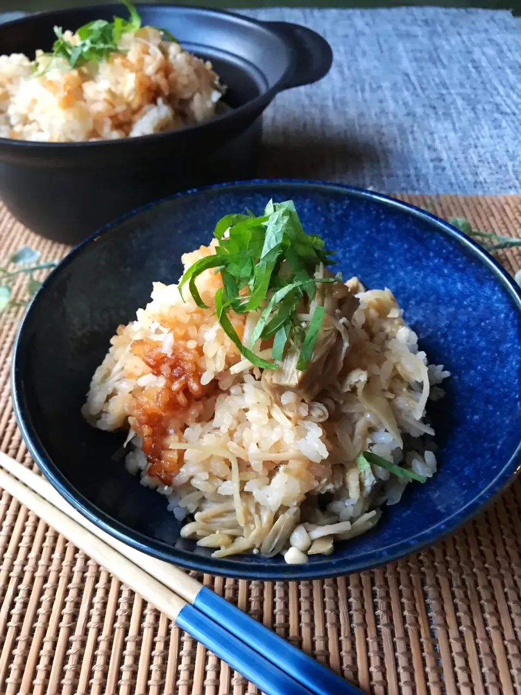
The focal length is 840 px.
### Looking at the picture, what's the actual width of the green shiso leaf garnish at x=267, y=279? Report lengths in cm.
Around 4.6 cm, I'd say.

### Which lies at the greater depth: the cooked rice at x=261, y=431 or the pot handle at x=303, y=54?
The pot handle is the more distant one.

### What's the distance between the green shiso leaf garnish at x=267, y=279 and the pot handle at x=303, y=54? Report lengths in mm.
176 mm

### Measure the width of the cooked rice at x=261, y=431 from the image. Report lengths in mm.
Roughly 108 mm.

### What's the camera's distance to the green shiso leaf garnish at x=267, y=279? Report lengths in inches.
Roughly 9.8 in.

